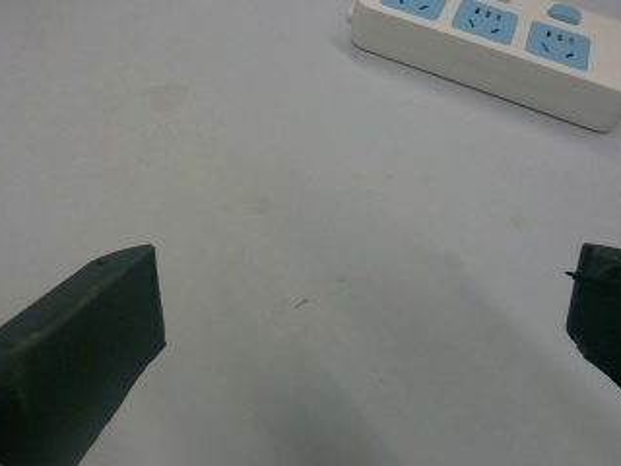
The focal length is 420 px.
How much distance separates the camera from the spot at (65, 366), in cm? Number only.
6.5
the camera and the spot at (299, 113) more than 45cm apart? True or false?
false
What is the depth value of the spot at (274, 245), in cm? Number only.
18.5
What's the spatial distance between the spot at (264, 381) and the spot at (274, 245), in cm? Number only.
5.7
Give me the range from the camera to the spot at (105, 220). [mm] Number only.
187
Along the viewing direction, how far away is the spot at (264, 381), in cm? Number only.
15.5
